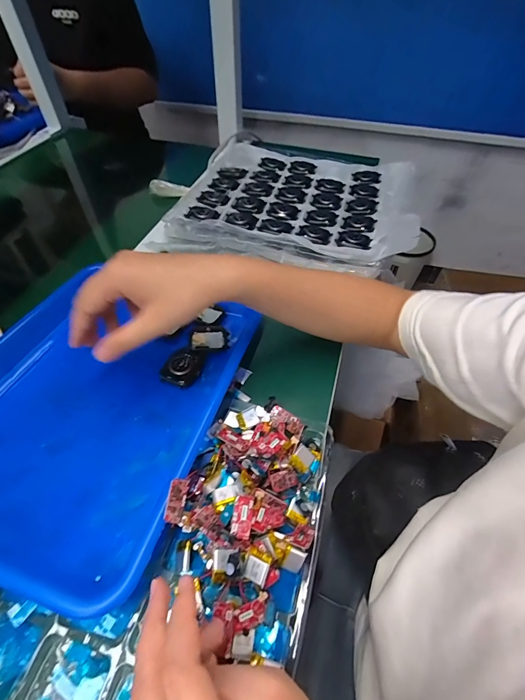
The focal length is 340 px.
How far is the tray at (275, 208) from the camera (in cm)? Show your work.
Endpoints: (177, 201), (420, 234)
Physical size ≈ 37.1 cm
Apparent size = √((420 - 177)² + (234 - 201)²) = 245 px
Distance from the camera = focal length × physical size / apparent size = 340 × 37.1 / 245 = 51.5 cm
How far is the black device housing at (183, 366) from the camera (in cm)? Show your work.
Endpoints: (161, 368), (202, 368)
Physical size ≈ 4.3 cm
Apparent size = 202 - 161 = 41 px
Distance from the camera = focal length × physical size / apparent size = 340 × 4.3 / 41 = 35.7 cm
